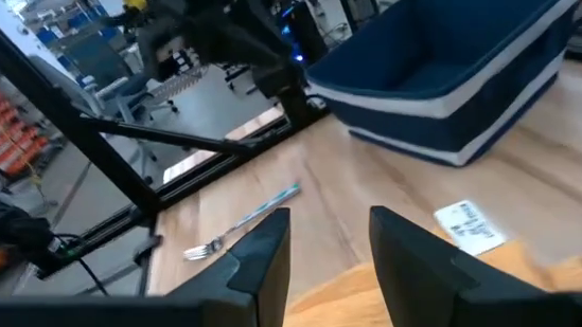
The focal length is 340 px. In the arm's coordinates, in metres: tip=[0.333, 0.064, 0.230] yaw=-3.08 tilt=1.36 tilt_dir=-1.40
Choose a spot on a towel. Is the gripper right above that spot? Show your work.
Towel: pixel (554, 278)
Where the gripper would land: below the picture
Gap right in the picture: about 0.110 m
Gap up in the picture: about 0.105 m
Picture right, in the arm's axes = (cos(yaw), sin(yaw)) = (cos(-3.08), sin(-3.08)) = (-0.998, -0.062)
Picture up, in the arm's axes = (-sin(yaw), cos(yaw)) = (0.062, -0.998)
Move = gap right * picture right + gap up * picture up = 0.110 * (-0.998, -0.062) + 0.105 * (0.062, -0.998) = (-0.103, -0.112) m
Goal = tip + move = (0.333, 0.064) + (-0.103, -0.112) = (0.230, -0.048) m
Length of the move = sqrt((-0.103)^2 + (-0.112)^2) = 0.152 m
Lined up (within 0.02 m)? 0.152 >= 0.02, so no
